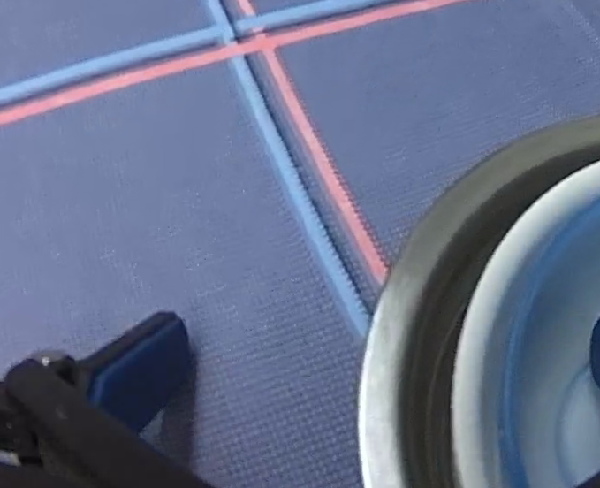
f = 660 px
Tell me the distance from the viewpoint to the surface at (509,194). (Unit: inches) 5.1 inches.
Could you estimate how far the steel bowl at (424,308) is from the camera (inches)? 4.7 inches.
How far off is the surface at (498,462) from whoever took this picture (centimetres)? 10.3 centimetres.
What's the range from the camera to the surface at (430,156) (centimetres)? 19.3 centimetres.
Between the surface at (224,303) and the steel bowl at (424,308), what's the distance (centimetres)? 6.5 centimetres.
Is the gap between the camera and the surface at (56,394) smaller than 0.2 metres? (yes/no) Yes.
